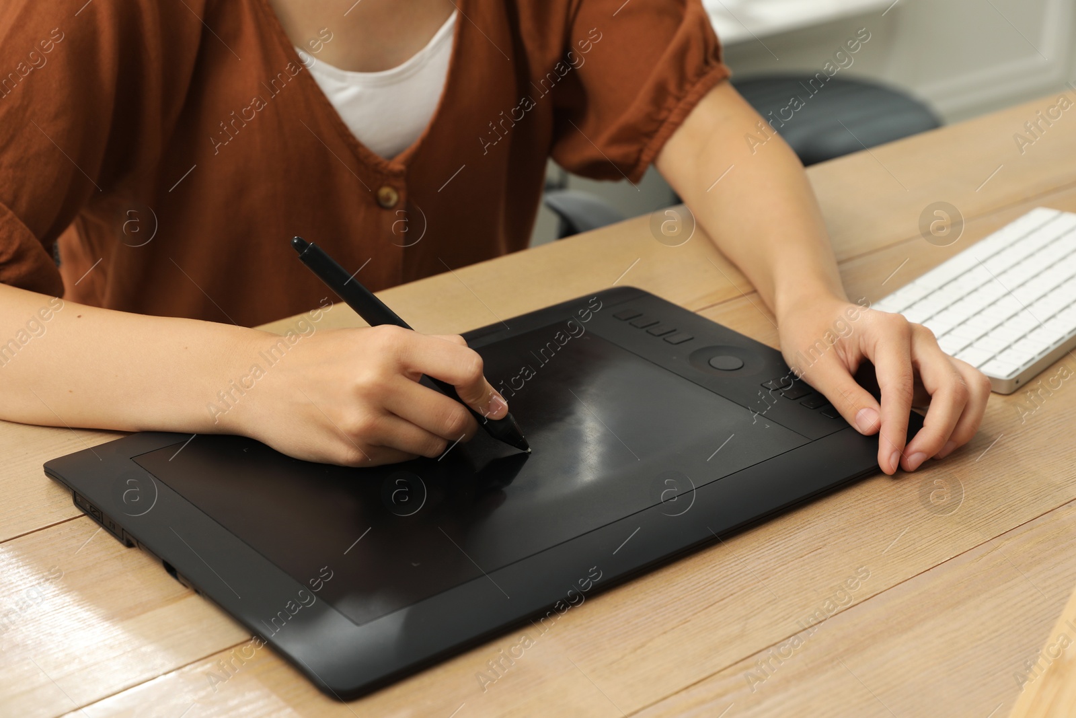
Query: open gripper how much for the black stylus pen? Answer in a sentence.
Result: The width across the black stylus pen works out to 1.3 centimetres.
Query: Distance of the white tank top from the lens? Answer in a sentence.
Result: In this image, the depth of the white tank top is roughly 102.0 centimetres.
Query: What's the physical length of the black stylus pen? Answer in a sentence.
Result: Tip to tip, the black stylus pen measures about 15.6 centimetres.
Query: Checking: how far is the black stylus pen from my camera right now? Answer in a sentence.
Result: Looking through the camera, the black stylus pen is about 75.9 centimetres away.
